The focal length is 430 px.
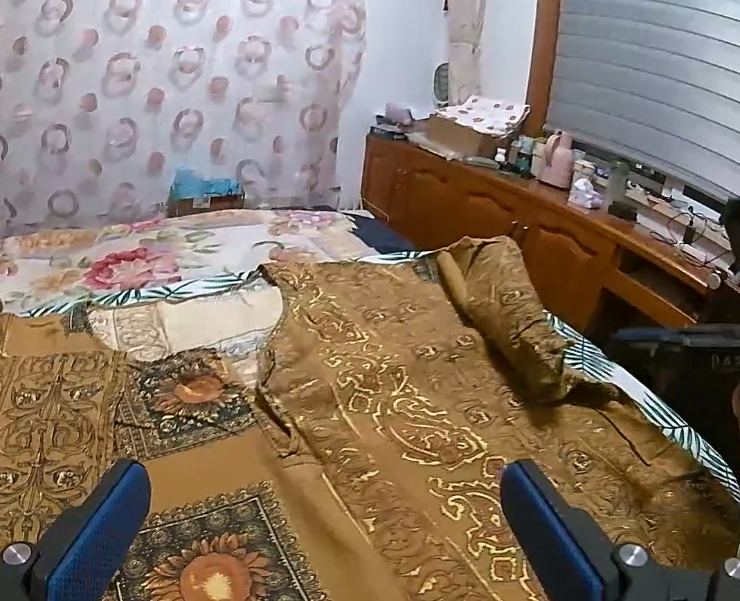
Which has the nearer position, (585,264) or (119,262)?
(119,262)

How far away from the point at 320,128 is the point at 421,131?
0.50 meters

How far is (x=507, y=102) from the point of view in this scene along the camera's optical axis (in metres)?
1.84

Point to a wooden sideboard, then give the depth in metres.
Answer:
[542, 215], 1.414 metres

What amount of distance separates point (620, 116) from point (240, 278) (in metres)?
1.78

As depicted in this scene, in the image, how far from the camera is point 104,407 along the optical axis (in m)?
0.22

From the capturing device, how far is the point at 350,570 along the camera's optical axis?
0.17 m

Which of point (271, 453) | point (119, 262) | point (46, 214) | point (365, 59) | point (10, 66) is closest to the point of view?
point (271, 453)

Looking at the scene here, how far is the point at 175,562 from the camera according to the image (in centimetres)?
15.6

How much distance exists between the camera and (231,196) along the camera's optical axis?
1806 mm

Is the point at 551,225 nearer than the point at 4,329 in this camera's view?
No

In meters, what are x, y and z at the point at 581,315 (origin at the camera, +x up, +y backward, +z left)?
(-0.032, -1.318, -0.711)

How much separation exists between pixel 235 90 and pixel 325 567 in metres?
2.02

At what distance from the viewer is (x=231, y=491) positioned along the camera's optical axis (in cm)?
19.8

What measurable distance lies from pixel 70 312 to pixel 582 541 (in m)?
0.38

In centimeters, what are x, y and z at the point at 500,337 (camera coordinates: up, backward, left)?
(-2.8, -33.6, -10.6)

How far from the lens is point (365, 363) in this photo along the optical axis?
309mm

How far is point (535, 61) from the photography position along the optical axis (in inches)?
66.34
